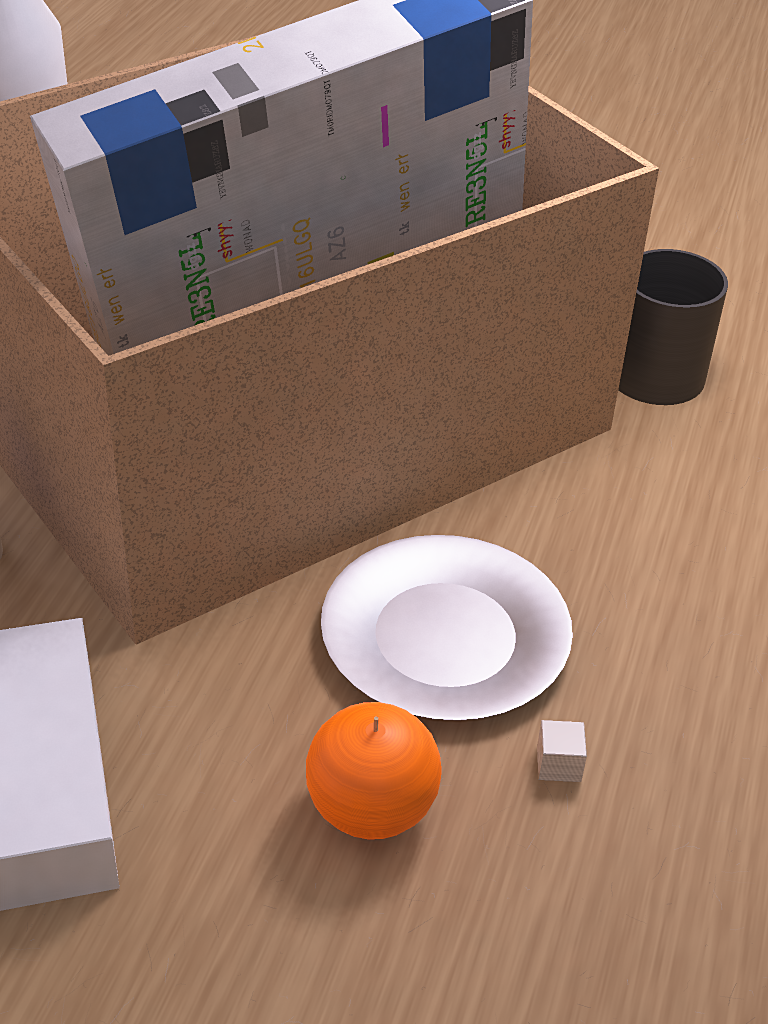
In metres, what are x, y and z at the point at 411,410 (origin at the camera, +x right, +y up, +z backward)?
(0.018, 0.066, -0.946)

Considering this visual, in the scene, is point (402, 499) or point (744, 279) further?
point (744, 279)

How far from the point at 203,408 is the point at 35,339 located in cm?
11.2

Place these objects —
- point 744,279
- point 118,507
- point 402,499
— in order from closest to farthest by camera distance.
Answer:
point 118,507 < point 402,499 < point 744,279

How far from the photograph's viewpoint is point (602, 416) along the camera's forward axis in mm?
1081

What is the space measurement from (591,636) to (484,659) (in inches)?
2.97

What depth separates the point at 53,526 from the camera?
0.982 meters

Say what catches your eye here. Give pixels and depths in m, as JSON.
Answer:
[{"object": "box", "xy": [288, 159], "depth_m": 0.839}, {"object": "mug", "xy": [672, 330], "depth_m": 1.075}]

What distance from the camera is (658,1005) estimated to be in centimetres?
75.2

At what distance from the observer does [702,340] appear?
1.089 metres

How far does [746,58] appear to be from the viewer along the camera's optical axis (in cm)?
157.5

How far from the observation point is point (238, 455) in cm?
87.5

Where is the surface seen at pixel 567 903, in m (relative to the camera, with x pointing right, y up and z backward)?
(0.100, -0.213, -0.795)

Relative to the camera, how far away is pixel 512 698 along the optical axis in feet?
2.896

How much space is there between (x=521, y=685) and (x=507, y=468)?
0.682 ft

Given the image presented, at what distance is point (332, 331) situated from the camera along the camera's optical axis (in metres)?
0.860

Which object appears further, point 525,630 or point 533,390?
point 533,390

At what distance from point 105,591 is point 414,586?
201 mm
